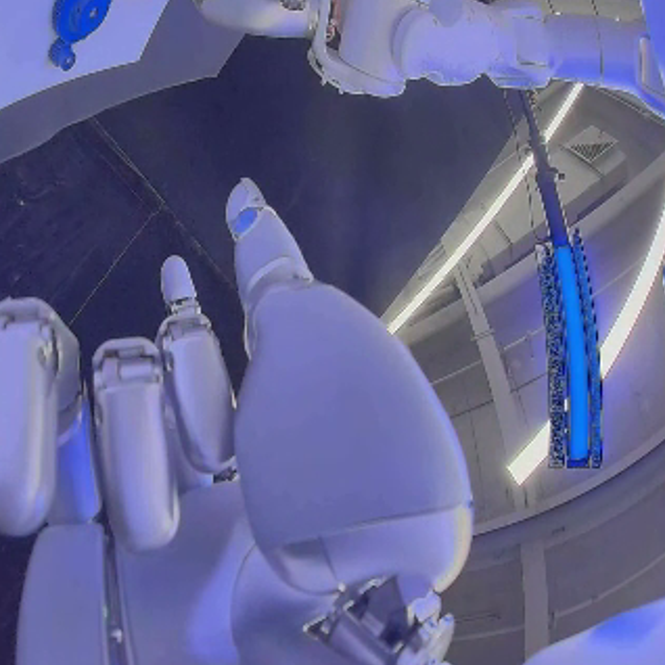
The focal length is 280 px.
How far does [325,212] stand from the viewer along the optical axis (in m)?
1.108

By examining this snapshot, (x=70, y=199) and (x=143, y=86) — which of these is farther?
(x=70, y=199)

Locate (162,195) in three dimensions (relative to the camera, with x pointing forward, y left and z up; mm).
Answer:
(805, 574, 384)

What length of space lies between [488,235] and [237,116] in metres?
2.890

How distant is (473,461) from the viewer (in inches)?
98.61

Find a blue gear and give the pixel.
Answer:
[82,1]

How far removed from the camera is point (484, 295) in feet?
9.483

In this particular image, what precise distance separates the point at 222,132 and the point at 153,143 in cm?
23.7

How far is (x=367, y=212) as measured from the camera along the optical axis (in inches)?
46.46

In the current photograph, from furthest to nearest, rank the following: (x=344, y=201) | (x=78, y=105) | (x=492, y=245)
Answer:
(x=492, y=245) > (x=344, y=201) > (x=78, y=105)

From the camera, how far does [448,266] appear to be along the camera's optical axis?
8.221ft

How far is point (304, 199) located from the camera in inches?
41.29

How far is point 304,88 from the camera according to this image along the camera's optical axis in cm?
83.3

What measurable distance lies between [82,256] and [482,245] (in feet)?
10.961

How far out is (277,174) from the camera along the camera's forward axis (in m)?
0.958

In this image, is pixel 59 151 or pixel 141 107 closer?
pixel 59 151

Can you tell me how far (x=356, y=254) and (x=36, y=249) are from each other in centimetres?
118.6

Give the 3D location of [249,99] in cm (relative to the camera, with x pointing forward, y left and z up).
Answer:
(78.0, 24.4, 62.0)
